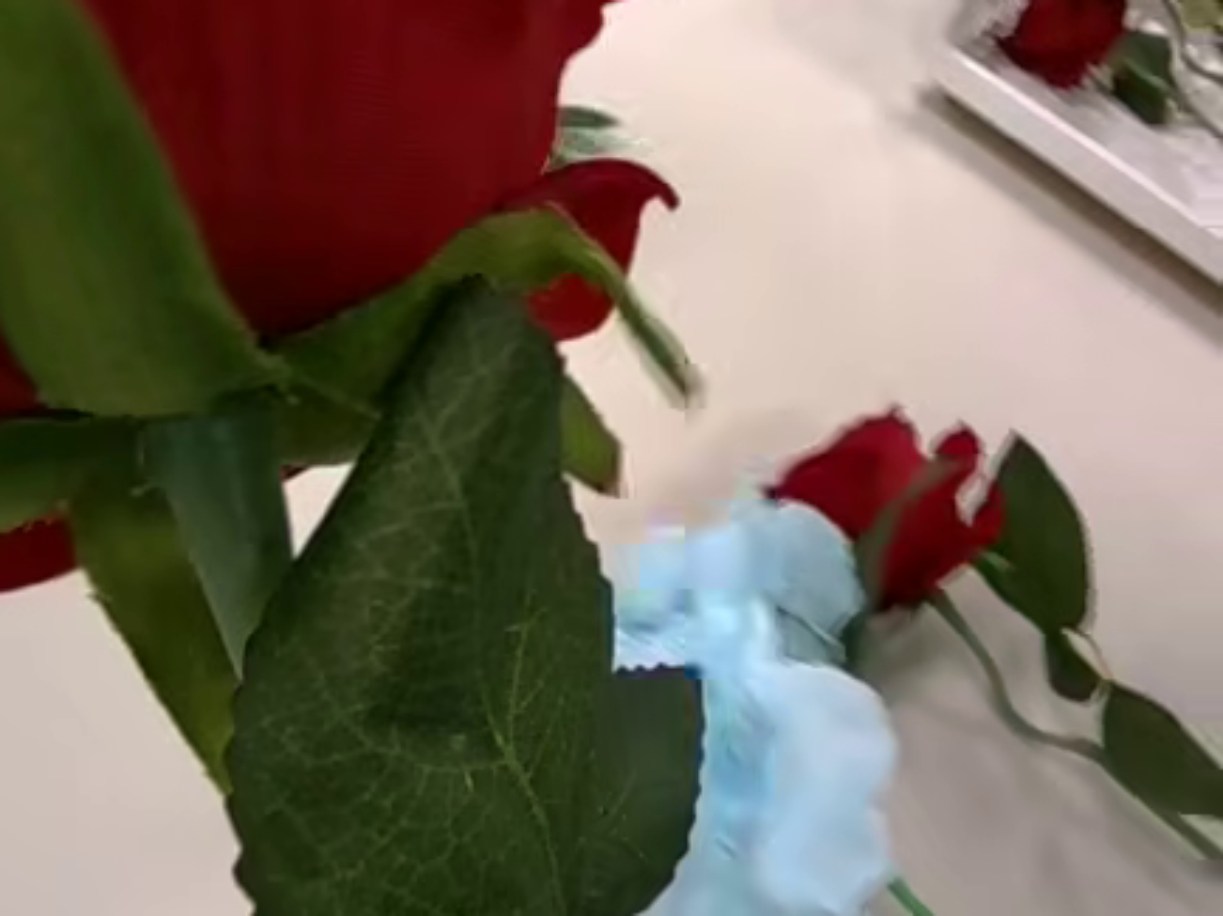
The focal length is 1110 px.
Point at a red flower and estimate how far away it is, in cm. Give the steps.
Position in the image: (858, 474)
Opposite edges: (841, 434), (968, 561)
Size in the image = √((968 - 841)² + (561 - 434)²) = 180 px
Real size ≈ 6.1 cm
Depth = focal length × real size / size in the image = 1110 × 6.1 / 180 = 37.6 cm
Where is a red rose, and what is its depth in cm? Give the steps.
Position in the image: (1063, 29)
Opposite edges: (1028, 5), (1108, 52)
Size in the image = √((1108 - 1028)² + (52 - 5)²) = 93 px
Real size ≈ 6.2 cm
Depth = focal length × real size / size in the image = 1110 × 6.2 / 93 = 74.0 cm
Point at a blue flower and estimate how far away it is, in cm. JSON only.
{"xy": [787, 849], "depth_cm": 26.5}
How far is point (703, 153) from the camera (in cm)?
59.2
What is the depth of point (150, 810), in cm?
30.1
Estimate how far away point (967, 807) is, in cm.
38.2
